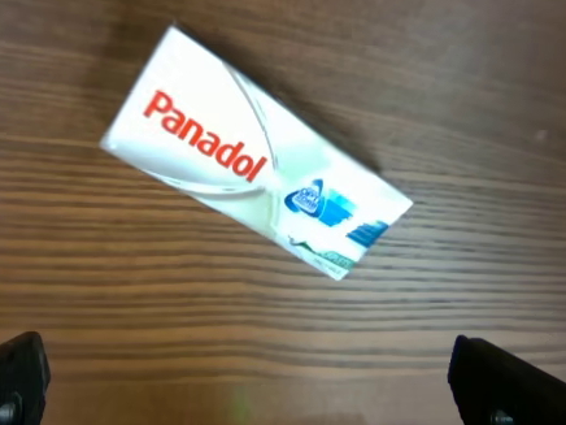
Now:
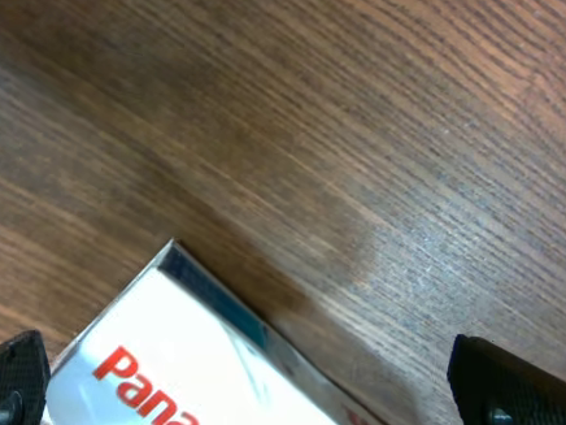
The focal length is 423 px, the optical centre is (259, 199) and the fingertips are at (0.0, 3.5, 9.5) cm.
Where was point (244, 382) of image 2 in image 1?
[245, 104]
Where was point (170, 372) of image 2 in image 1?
[193, 103]
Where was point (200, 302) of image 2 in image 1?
[208, 50]
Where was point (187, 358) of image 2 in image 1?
[200, 90]
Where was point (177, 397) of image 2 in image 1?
[201, 121]
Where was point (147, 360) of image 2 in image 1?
[177, 98]
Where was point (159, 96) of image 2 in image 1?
out of view
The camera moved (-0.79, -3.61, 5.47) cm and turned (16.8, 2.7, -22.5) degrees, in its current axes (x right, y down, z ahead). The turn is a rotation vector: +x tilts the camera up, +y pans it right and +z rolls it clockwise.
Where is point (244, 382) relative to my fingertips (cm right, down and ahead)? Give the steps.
Match in image 1: (245, 104)
Lens distortion: small
With the camera's turn undone = (245, 104) rotated by (-16.8, -2.7, 22.5) degrees = (239, 224)
Parallax in y = 224 − 382 = -158 px
Pixels from centre = 224 − 199 = 25 px
Depth = (focal length × move down − pixels from centre × move ahead) / parallax = (423 × (-3.61) − 25 × 5.47) / (-158) = (-1527.03 − 136.75) / (-158) = -1663.78 / (-158) = 10.5 cm
Right of the camera = (x − centre x) × depth / focal length = (244 − 259) × 10.5 / 423 = -0.4 cm
Down from the camera = (y − centre y) × depth / focal length = (382 − 199) × 10.5 / 423 = 4.5 cm
From the fingertips = (right, down, depth) − fingertips = (-0.4, 4.5, 10.5) − (0.0, 3.5, 9.5) = (-0.4, 1.0, 1.0) cm
Is that point where the fingertips would close? maybe
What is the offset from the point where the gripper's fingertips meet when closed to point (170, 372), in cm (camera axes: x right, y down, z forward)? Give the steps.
Match in image 1: (193, 103)
Lens distortion: small
With the camera's turn undone = (193, 103) rotated by (-16.8, -2.7, 22.5) degrees = (192, 204)
Parallax in y = 204 − 372 = -168 px
Pixels from centre = 204 − 199 = 5 px
Depth = (focal length × move down − pixels from centre × move ahead) / parallax = (423 × (-3.61) − 5 × 5.47) / (-168) = (-1527.03 − 27.35) / (-168) = -1554.38 / (-168) = 9.3 cm
Right of the camera = (x − centre x) × depth / focal length = (170 − 259) × 9.3 / 423 = -2.0 cm
Down from the camera = (y − centre y) × depth / focal length = (372 − 199) × 9.3 / 423 = 3.8 cm
From the fingertips = (right, down, depth) − fingertips = (-2.0, 3.8, 9.3) − (0.0, 3.5, 9.5) = (-2.0, 0.3, -0.2) cm
Is that point where the fingertips would close? yes
